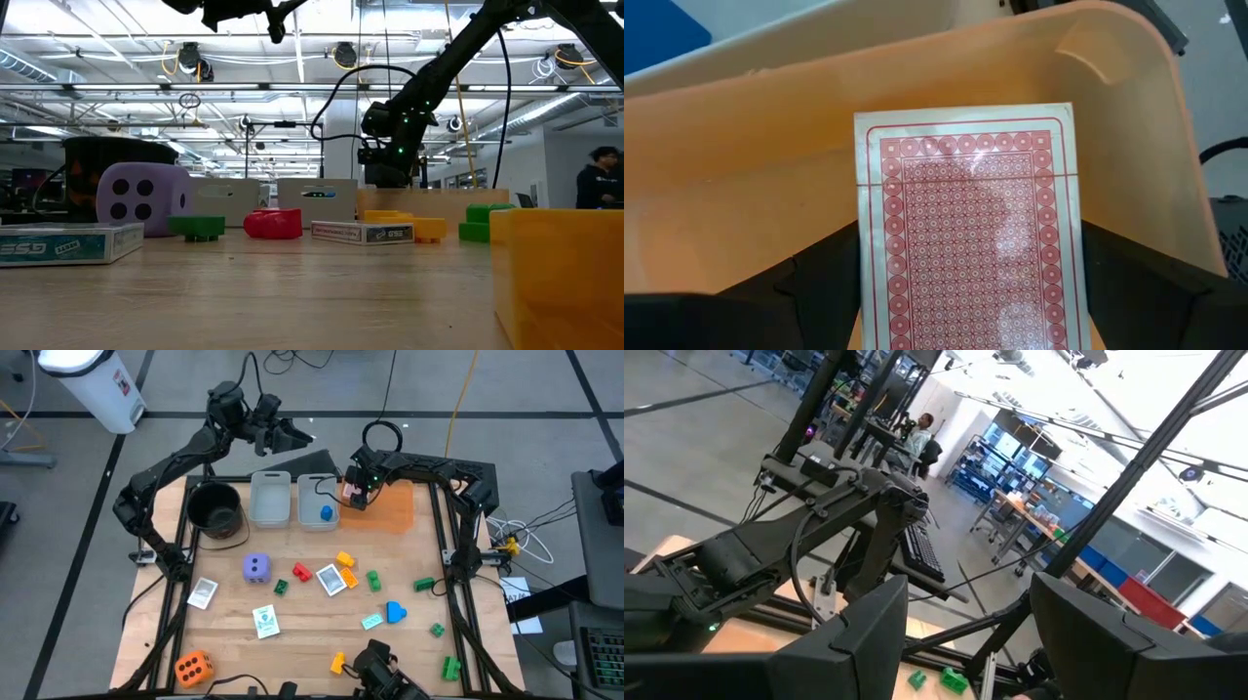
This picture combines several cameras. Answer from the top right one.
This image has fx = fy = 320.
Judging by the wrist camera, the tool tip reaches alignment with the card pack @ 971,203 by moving up.
